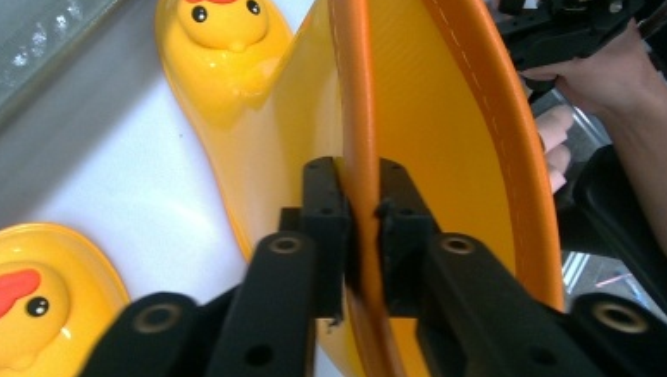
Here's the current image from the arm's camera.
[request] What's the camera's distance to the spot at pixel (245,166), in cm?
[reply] Somewhere near 20.2 cm.
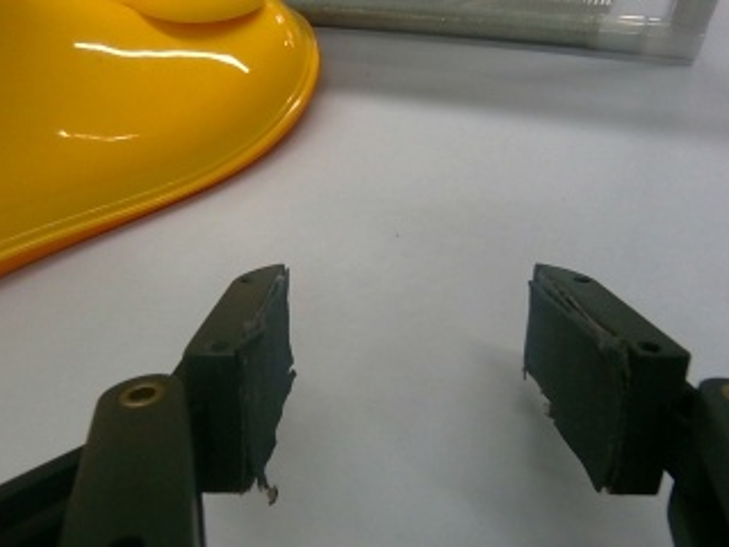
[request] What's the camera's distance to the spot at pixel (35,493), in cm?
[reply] Somewhere near 6.1 cm.
